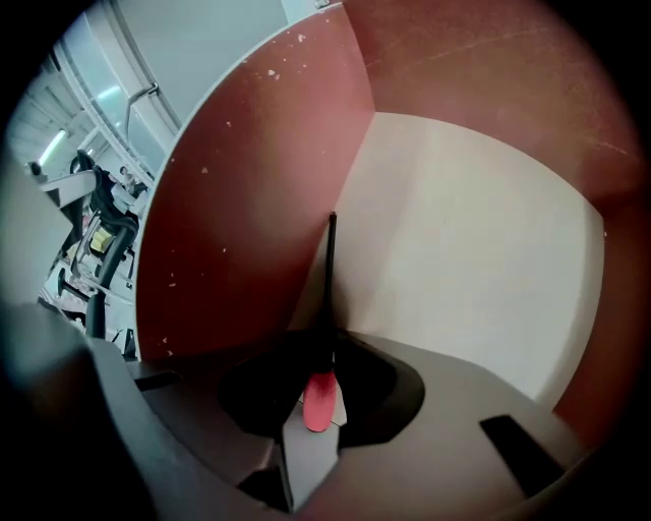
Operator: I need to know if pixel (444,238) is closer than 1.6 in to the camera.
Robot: no
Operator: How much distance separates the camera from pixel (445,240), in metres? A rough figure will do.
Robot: The depth is 0.08 m.
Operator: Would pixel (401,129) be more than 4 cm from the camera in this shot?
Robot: yes
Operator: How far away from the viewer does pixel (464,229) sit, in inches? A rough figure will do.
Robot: Maybe 3 in.
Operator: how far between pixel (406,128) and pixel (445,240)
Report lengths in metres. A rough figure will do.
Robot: Straight line: 0.10 m.
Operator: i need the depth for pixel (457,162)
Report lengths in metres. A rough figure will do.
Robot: Its depth is about 0.08 m.
